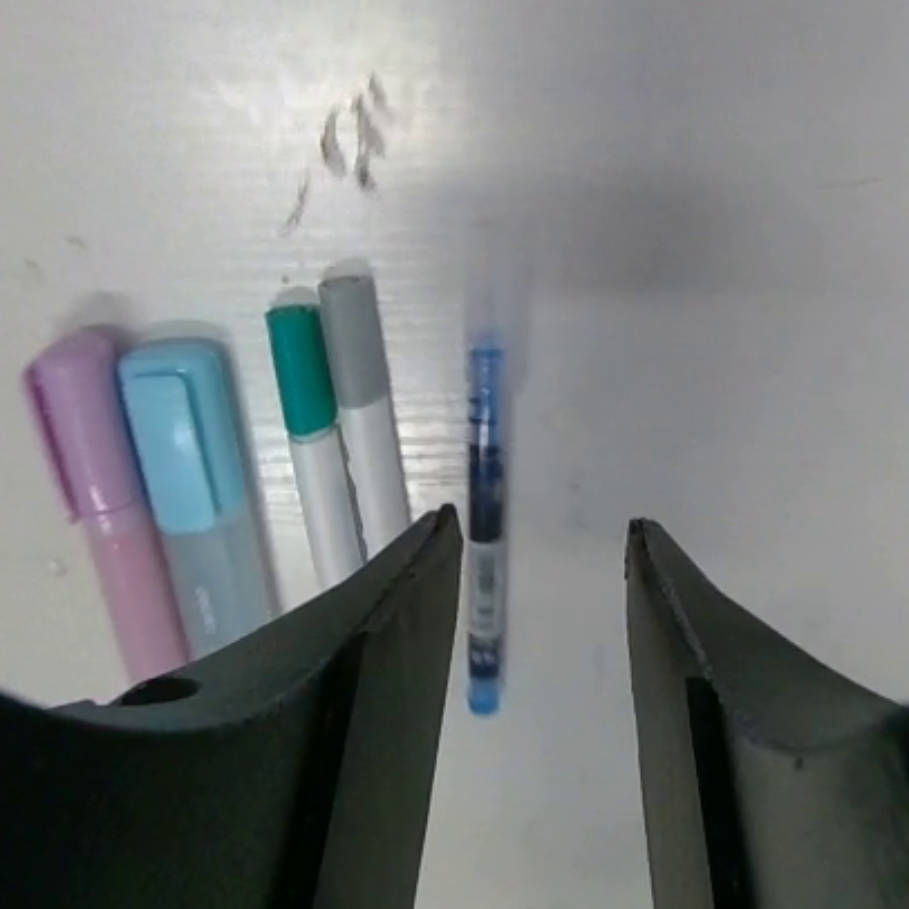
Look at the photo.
Q1. Determine whether the teal cap at [294, 325] or the pink cap at [70, 383] is closer to the gripper's fingertip.
A1. Of the teal cap at [294, 325] and the pink cap at [70, 383], the manipulator's fingertips sit nearer to the teal cap.

Q2. Right or left: which way to slide the gripper toward the light blue cap at [180, 399]?
A2. In the photo, the light blue cap at [180, 399] is found to the left of the gripper.

Q3. How far ahead of the fingertips is the grey cap at [348, 294], measured along the gripper's pointing direction? (Unit: cm)
A3. The remaining forward travel before the fingers are even with the grey cap at [348, 294] is 8.1 cm.

Q4. Checking alignment with the grey cap at [348, 294]: does the arm go left or right?
A4. The grey cap at [348, 294] lies to the gripper's left.

Q5. Quick check: fingertips to the light blue cap at [180, 399], along the approach axis, how far? (Unit: cm)
A5. The approach depth from the fingertips to the light blue cap at [180, 399] is about 5.5 cm.

